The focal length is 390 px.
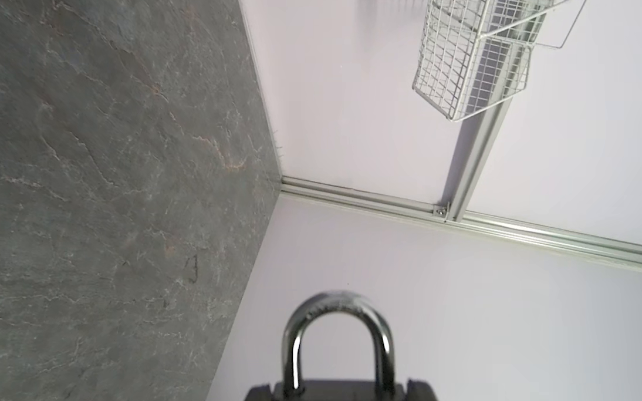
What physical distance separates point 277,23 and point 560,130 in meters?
0.464

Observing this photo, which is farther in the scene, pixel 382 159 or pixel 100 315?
pixel 382 159

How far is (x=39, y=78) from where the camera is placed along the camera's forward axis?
0.917 ft

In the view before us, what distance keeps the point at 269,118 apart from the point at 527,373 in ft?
2.157

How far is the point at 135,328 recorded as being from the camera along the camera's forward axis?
17.56 inches

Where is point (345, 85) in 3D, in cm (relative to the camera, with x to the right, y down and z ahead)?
(4.4, -18.5, 66.8)

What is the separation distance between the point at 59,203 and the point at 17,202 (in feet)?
0.115

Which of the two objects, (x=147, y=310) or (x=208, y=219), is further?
(x=208, y=219)

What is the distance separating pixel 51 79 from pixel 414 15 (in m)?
0.442

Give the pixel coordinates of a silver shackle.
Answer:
(335, 320)

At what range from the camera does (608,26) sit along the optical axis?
1.497ft

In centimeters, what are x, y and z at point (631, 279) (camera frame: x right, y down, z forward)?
(63.7, 14.9, 80.0)

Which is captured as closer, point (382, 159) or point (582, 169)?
point (582, 169)

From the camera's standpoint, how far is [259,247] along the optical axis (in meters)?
0.814

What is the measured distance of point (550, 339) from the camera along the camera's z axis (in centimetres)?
75.8

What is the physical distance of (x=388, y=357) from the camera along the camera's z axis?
0.295ft

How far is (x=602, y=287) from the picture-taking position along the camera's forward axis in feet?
2.610

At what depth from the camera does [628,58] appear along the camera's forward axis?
481mm
